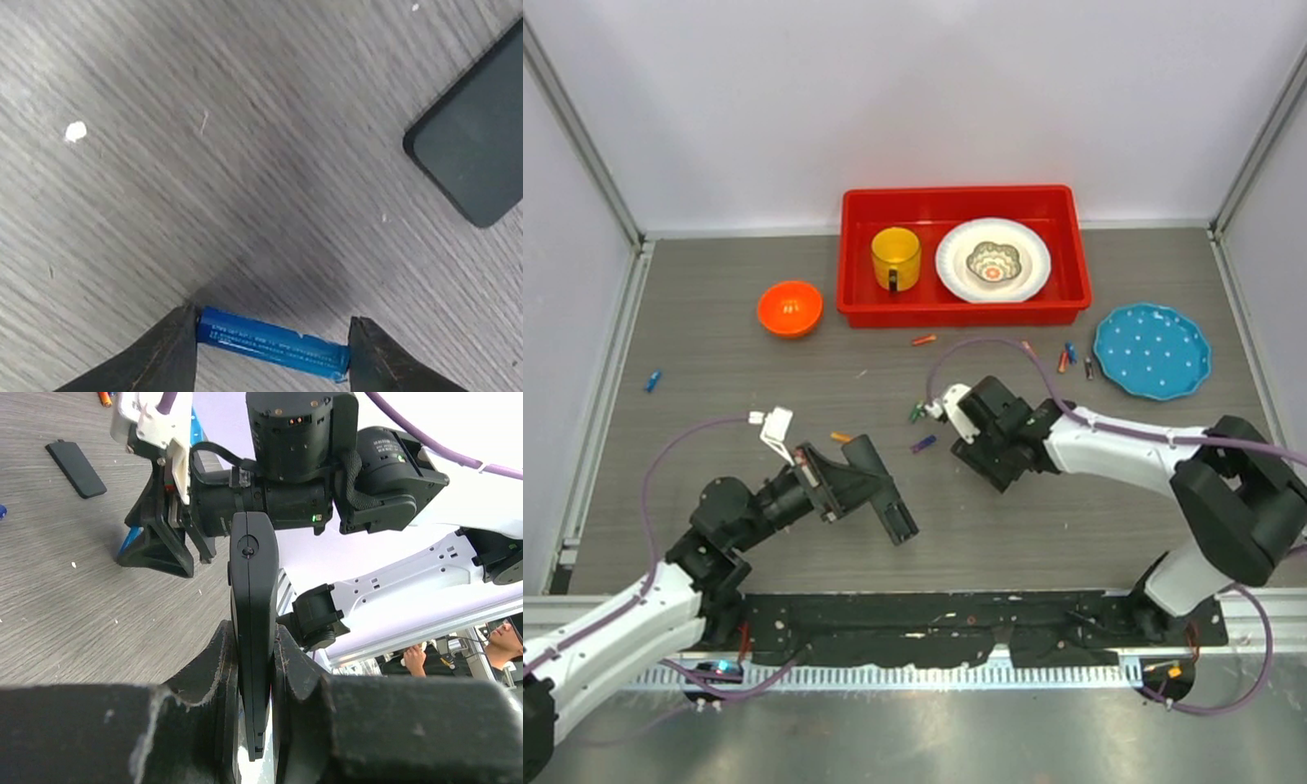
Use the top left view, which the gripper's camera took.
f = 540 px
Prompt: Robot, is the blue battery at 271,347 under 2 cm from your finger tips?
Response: Yep.

